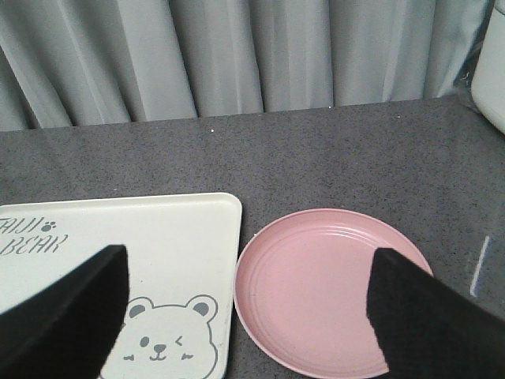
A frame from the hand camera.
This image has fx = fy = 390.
Which way should the bear drawing at <163, 341> be pushed to move it toward the middle of the photo, right or left?
[A] left
[B] right
Answer: B
To get closer to the bear drawing at <163, 341>, which way should the gripper slide sideways in the camera's view, right or left?
[A] right
[B] left
Answer: B
